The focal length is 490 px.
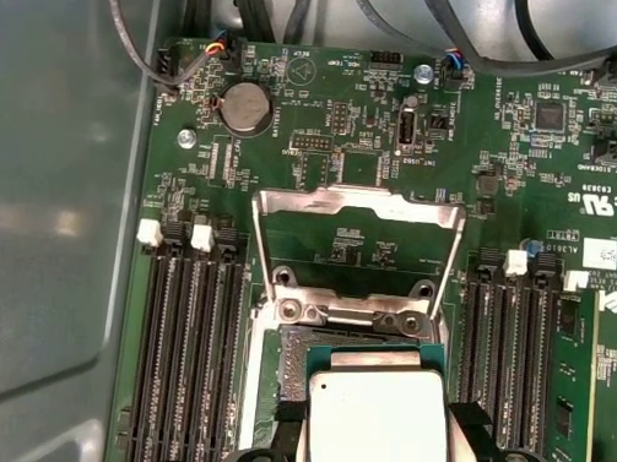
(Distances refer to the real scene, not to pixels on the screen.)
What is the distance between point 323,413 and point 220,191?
10.0 centimetres

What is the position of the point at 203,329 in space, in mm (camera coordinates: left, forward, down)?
(41, 194, 38)

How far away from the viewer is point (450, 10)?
15.1 centimetres

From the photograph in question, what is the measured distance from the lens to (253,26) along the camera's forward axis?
0.213 m

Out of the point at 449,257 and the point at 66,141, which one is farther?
the point at 449,257

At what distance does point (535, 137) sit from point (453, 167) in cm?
3.5

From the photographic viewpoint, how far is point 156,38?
20.2 cm

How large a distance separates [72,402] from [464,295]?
14.7cm

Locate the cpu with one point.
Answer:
[375,420]

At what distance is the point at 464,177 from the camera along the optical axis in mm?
189

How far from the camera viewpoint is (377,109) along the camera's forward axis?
19.5cm

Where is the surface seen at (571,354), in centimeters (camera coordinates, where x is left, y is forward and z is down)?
(-9.1, 16.2, 4.3)

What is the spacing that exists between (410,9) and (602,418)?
18.6cm

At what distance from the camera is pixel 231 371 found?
193mm

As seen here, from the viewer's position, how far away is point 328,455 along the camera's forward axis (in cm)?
13.6

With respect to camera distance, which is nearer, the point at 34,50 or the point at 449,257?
the point at 34,50

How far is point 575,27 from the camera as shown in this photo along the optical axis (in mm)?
203
